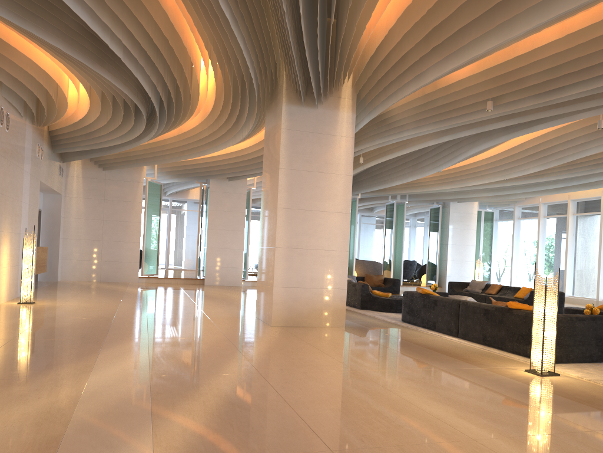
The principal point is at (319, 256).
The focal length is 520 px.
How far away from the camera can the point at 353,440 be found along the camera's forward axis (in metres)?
3.26

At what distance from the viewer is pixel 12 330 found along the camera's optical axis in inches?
262

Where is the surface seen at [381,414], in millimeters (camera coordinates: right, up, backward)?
(455, -1162, -3854)

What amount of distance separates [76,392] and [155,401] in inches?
25.9

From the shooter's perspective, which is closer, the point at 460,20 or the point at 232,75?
the point at 460,20

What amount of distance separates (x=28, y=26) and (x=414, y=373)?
18.7ft

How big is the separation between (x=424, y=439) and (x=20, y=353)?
421cm

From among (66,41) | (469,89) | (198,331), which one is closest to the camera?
(66,41)

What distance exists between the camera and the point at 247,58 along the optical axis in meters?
6.45

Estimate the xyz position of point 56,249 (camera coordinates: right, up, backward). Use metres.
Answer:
(-7.86, 0.22, -15.62)

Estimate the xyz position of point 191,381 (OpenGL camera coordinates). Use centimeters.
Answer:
(-111, -108, -452)

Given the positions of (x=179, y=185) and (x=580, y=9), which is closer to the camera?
(x=580, y=9)

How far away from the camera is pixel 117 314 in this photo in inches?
347

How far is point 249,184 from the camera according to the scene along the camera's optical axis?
832 inches

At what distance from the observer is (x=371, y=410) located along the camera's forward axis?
393 centimetres

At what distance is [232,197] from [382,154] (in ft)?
22.2

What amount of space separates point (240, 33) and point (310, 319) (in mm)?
4418

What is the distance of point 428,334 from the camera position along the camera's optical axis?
8289mm

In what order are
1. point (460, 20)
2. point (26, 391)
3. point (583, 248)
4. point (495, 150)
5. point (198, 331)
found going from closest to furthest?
point (26, 391), point (460, 20), point (198, 331), point (495, 150), point (583, 248)

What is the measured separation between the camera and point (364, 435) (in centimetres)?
338

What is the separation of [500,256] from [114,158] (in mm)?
15009

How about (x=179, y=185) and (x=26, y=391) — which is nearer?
(x=26, y=391)

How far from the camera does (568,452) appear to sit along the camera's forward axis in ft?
10.7
